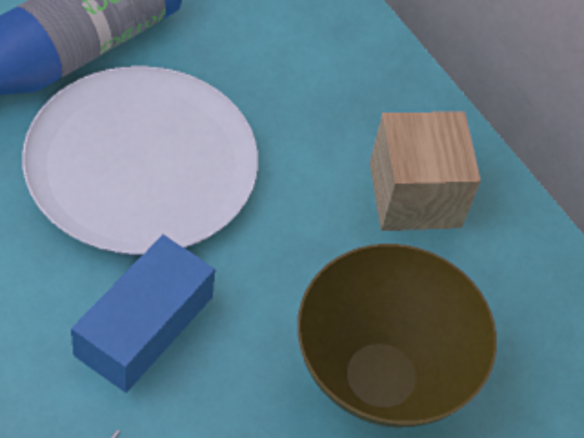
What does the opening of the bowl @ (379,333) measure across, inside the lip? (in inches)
About 4.6 inches.

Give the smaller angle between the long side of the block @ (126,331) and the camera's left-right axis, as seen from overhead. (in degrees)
About 54°.

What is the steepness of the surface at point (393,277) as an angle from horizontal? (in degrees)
About 62°.

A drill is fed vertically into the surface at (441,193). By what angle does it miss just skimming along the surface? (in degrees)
About 0°.

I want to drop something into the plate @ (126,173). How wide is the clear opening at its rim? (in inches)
About 6.0 inches.

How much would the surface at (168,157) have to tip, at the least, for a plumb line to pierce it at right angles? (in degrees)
About 0°.

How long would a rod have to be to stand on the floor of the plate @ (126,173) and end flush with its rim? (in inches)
About 0.4 inches.

